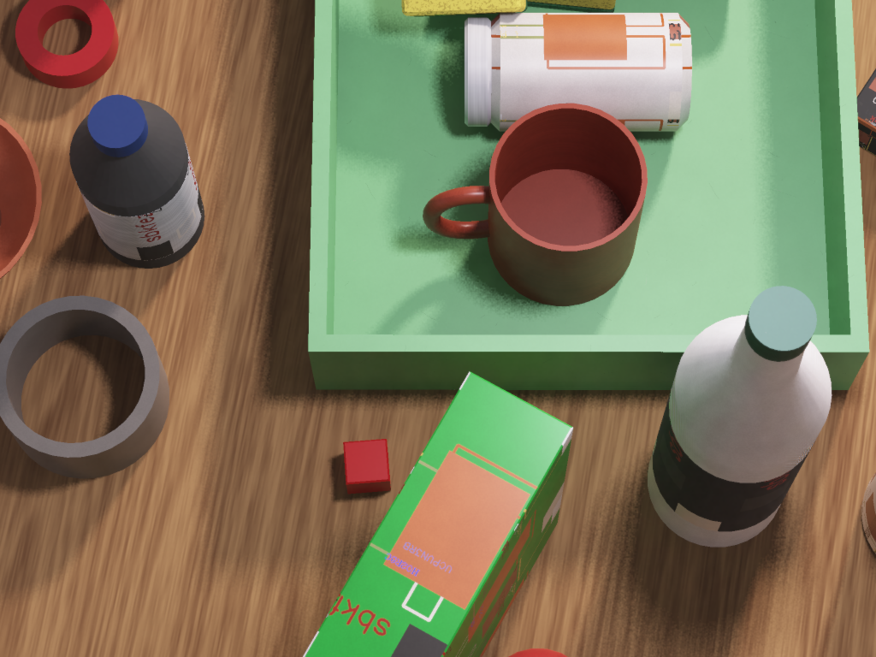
The direct distance between the mug at (556, 201) and the jar at (579, 67) works out to 0.08m.
Measured in 3D, the distance from the block at (367, 466) to the surface at (594, 380) is 0.14m.
The distance of the surface at (553, 435) from the surface at (779, 233) is about 0.30m.
The vector from the surface at (360, 205) to the surface at (8, 267) has a length of 0.20m.
The image puts the jar at (579, 67) at a depth of 1.37m.
Along the camera's viewing axis, the block at (367, 466) is 1.35m out.
The surface at (636, 27) sits 1.38m from the camera.
Comparing the surface at (553, 435) and the surface at (748, 0), the more distant object is the surface at (748, 0).
